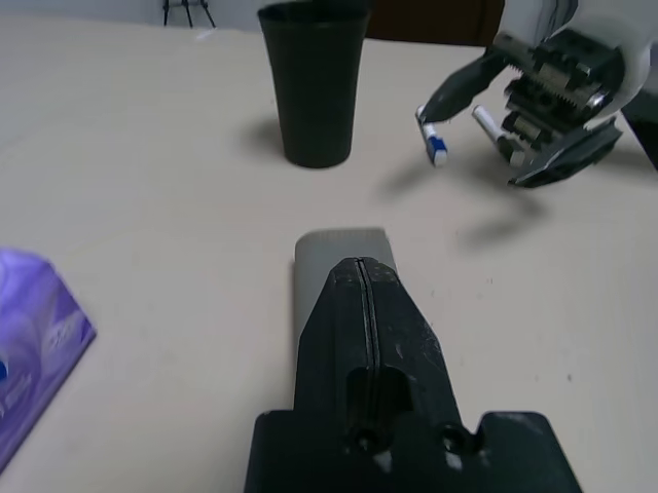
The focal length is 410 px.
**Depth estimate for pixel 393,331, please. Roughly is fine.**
roughly 9 centimetres

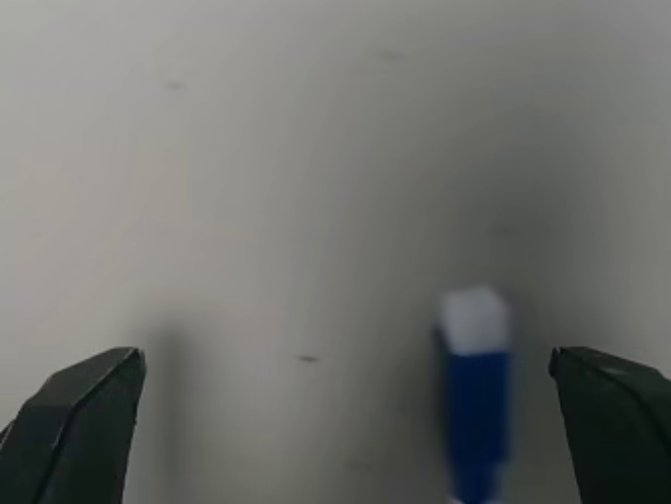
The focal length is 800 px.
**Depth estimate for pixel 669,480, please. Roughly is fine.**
roughly 9 centimetres

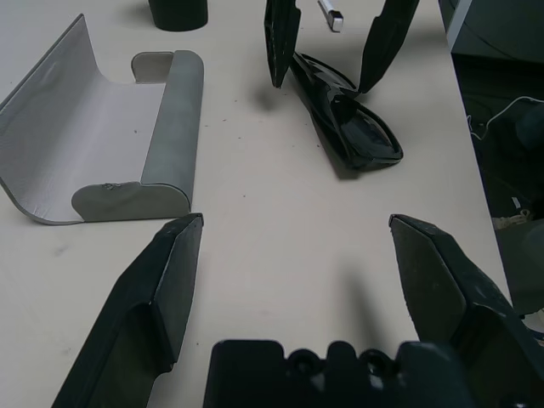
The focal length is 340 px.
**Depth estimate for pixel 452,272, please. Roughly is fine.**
roughly 8 centimetres

